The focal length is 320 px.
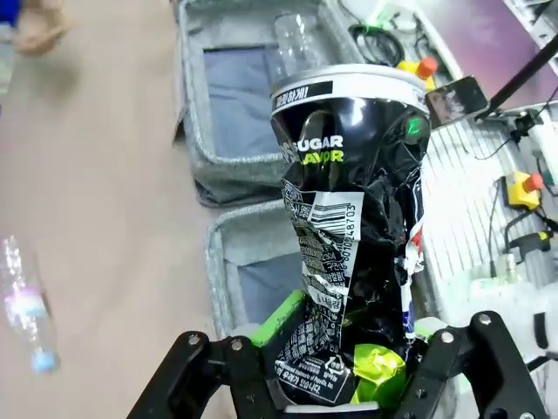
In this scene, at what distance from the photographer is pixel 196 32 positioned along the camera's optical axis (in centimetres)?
41.5

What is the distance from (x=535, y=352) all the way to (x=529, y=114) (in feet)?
1.920

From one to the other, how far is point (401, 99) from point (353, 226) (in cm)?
4.4

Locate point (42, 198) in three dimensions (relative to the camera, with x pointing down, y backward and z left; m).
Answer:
(-0.021, -0.347, 0.324)

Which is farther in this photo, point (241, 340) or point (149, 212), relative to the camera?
point (149, 212)

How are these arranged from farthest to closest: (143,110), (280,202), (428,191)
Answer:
(428,191) → (143,110) → (280,202)

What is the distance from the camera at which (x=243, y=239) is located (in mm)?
350

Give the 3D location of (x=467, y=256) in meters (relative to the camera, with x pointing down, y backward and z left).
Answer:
(0.083, -0.550, -0.376)

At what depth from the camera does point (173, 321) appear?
334mm

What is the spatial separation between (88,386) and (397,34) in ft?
3.089

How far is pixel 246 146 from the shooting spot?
0.406 m

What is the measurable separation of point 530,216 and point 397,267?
75.3 cm

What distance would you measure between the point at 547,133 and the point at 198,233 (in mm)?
879

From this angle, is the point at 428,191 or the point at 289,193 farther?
the point at 428,191

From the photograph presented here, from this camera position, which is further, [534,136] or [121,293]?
[534,136]

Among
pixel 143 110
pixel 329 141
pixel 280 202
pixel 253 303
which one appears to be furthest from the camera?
pixel 143 110

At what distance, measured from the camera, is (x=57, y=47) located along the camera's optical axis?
1.380ft

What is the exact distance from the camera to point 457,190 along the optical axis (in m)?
0.596

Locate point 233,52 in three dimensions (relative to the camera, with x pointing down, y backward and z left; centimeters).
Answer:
(-25.3, -44.8, 7.2)

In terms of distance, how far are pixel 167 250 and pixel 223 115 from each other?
19.6 centimetres

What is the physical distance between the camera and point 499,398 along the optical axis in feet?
0.213

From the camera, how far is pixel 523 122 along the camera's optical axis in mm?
609

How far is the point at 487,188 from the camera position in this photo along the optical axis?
23.90 inches
